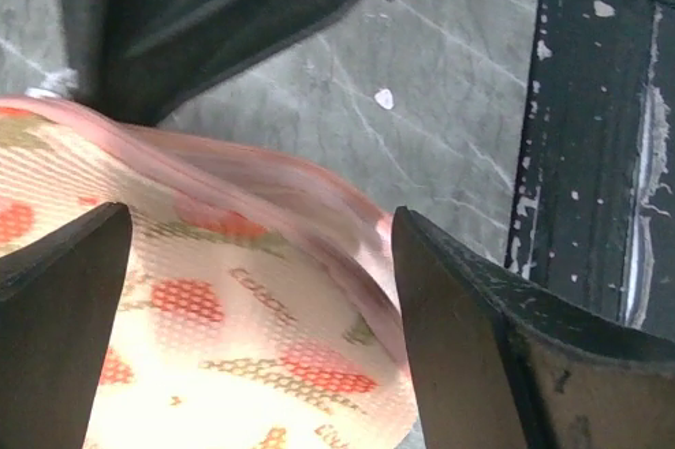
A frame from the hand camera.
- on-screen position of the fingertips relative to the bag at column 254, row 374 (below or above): above
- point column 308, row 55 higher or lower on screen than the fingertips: higher
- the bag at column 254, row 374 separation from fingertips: 4 cm
